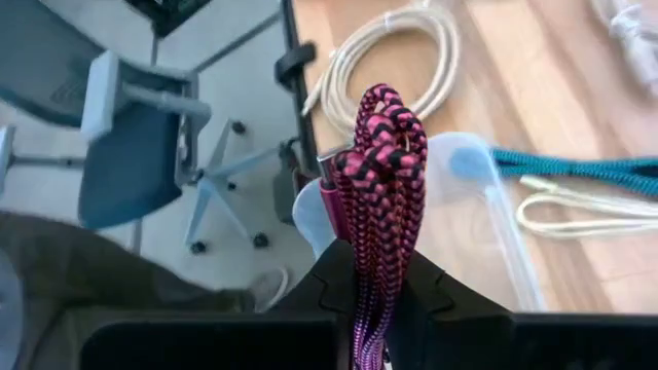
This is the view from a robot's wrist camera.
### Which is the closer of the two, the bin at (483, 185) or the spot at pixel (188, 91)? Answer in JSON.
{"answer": "bin at (483, 185)"}

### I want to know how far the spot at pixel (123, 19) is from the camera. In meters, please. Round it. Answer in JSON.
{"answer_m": 3.01}

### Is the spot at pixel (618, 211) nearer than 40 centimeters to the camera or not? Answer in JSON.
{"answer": true}

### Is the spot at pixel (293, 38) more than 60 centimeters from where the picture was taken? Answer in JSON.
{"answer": false}

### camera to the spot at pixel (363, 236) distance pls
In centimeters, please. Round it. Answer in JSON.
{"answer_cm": 7}

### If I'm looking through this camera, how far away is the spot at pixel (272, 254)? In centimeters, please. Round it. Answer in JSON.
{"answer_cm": 138}

